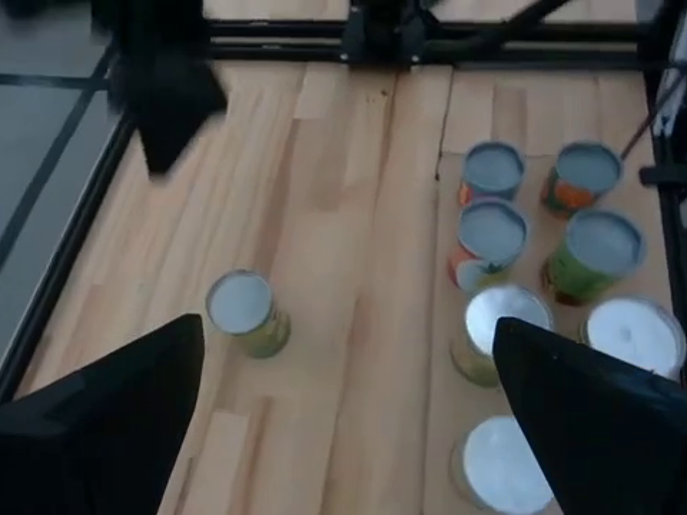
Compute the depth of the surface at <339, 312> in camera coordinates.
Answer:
54.5 cm
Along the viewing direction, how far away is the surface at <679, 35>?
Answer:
59.2 cm
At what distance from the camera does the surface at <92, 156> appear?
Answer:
187.4 cm
